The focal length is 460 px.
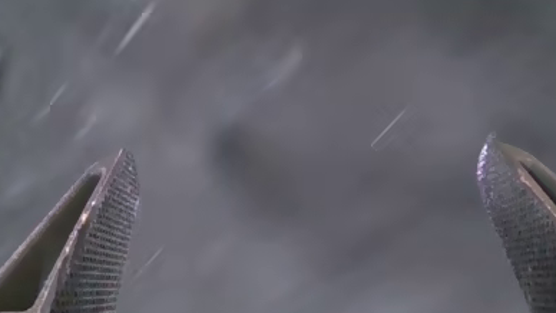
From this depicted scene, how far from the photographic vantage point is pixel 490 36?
0.15 metres

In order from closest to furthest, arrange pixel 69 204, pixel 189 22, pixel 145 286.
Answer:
pixel 69 204
pixel 189 22
pixel 145 286

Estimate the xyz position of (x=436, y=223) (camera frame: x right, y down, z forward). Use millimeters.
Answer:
(60, 25, 175)

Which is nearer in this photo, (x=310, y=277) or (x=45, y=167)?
(x=45, y=167)

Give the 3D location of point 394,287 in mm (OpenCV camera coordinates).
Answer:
(47, 53, 185)

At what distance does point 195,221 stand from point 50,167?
54 mm

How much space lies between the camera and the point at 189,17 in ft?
0.47

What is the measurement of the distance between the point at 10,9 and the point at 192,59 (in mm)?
57

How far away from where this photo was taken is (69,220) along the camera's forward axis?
3.70 inches

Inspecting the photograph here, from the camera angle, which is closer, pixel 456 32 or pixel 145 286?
pixel 456 32

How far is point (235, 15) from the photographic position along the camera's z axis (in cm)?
14.4

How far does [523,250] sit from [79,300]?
9.2 centimetres

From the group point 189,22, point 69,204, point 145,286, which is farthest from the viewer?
point 145,286

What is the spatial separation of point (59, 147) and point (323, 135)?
0.297 ft

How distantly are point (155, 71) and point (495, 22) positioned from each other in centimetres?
10.9

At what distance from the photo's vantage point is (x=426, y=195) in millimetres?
170

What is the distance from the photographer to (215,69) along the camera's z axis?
0.15 metres

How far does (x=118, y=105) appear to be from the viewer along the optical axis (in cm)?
15.3

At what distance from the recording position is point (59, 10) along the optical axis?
142 millimetres

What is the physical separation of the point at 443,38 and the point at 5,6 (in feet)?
0.45

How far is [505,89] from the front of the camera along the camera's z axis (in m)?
0.16

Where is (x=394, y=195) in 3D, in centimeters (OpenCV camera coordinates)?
(4.3, 1.5, 17.0)
